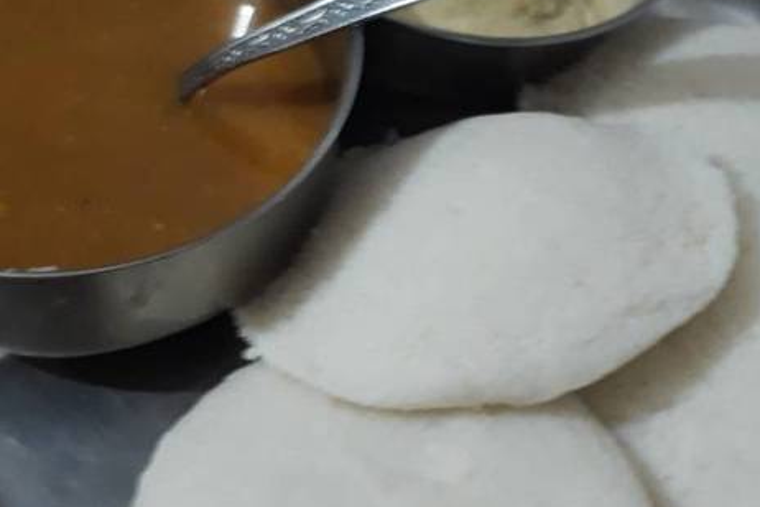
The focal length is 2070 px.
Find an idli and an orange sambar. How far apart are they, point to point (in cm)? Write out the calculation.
Idli: pixel (494, 262), depth ≈ 31.6 cm
Orange sambar: pixel (48, 96), depth ≈ 32.7 cm
Difference in the image plane ≈ 7.4 cm
Depth difference = 32.7 - 31.6 = 1.1 cm
Total distance = √(difference in the image plane² + depth difference²) = √(7.4² + 1.1²) = 7.5 cm
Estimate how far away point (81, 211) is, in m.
0.316
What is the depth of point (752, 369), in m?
0.321
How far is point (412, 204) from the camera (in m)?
0.328
